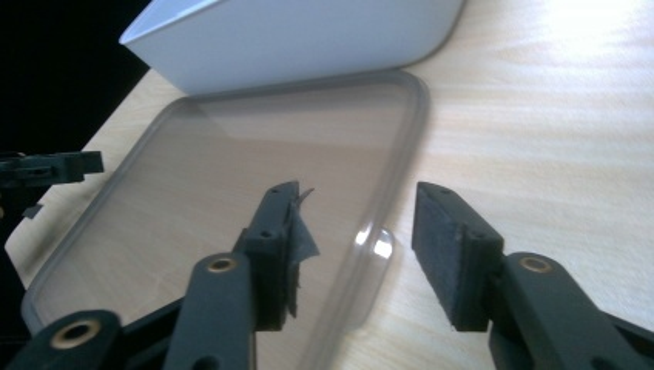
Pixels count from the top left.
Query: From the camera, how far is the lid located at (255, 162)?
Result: 233 millimeters
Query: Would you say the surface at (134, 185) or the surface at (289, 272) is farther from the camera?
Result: The surface at (134, 185)
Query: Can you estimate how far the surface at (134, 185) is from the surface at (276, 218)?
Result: 282 millimeters
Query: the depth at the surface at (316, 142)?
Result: 212 millimeters
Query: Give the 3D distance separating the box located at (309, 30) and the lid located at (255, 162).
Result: 93 millimeters
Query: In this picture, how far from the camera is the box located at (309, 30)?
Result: 203 millimeters
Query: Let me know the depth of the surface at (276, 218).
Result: 82 millimeters
